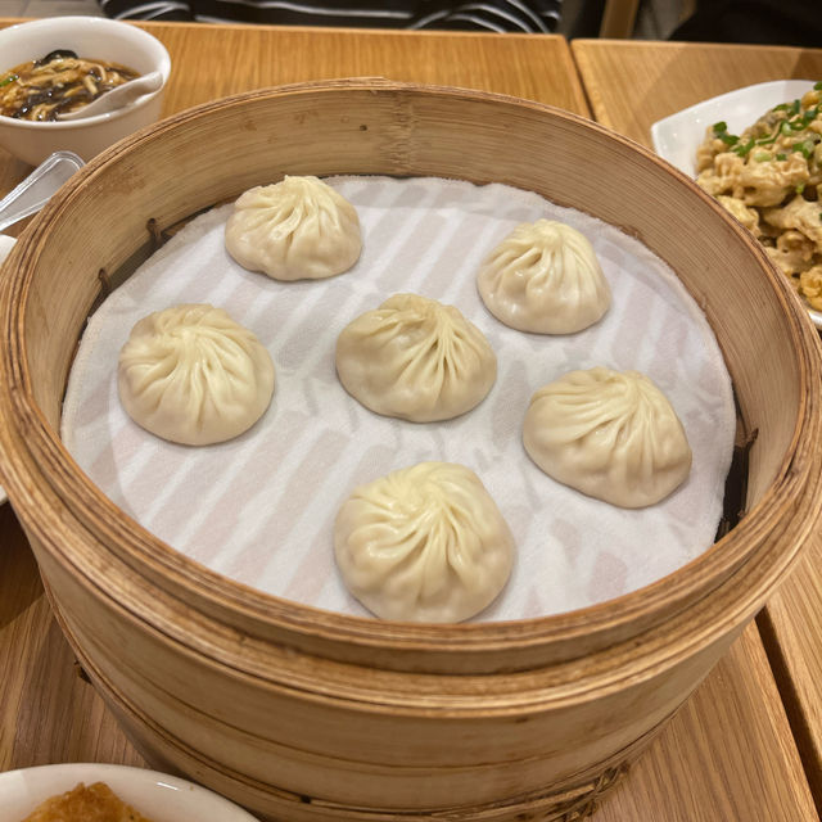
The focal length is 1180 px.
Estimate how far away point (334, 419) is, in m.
0.397
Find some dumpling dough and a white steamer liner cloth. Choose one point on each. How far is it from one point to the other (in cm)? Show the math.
Dumpling dough: pixel (424, 545), depth ≈ 35.8 cm
White steamer liner cloth: pixel (356, 445), depth ≈ 39.1 cm
Offset in the image plane ≈ 3.7 cm
Depth offset = 39.1 − 35.8 = 3.3 cm
Total distance = √(offset in the image plane² + depth offset²) = √(3.7² + 3.3²) = 5.0 cm
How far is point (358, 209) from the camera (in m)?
0.456
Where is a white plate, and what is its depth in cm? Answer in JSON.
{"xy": [716, 111], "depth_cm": 60.0}
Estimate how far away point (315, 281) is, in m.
0.438
